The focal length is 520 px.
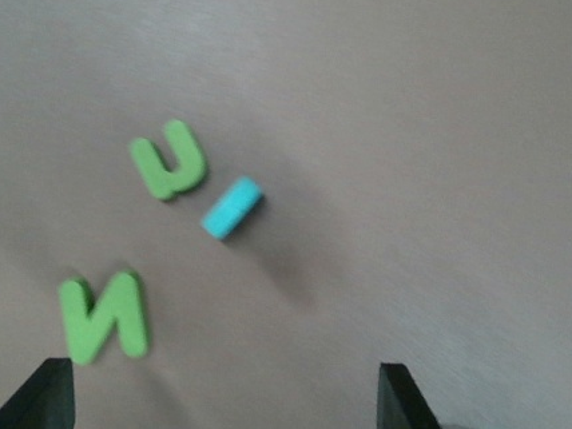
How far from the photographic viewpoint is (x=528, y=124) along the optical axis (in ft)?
0.651

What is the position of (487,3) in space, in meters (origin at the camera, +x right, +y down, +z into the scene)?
(0.075, -0.079, 0.194)

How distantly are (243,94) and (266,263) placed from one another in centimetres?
6.5

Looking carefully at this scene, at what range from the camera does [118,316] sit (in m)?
0.193

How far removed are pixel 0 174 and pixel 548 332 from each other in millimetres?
220

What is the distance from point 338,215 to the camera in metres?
0.199

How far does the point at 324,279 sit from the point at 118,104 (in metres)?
0.103

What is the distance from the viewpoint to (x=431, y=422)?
121 mm

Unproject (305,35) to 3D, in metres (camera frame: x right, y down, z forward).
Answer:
(0.007, -0.067, 0.193)

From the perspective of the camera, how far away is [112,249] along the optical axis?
198 mm

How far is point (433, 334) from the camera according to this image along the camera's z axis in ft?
0.672

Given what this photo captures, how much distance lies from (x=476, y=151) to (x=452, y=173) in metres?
0.012

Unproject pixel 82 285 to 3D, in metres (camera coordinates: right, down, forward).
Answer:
(-0.078, 0.027, 0.194)

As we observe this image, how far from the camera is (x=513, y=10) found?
194mm

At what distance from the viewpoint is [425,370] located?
8.11 inches

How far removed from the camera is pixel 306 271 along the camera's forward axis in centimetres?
20.1

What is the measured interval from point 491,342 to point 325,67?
0.124 m

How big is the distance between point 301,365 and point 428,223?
0.241ft
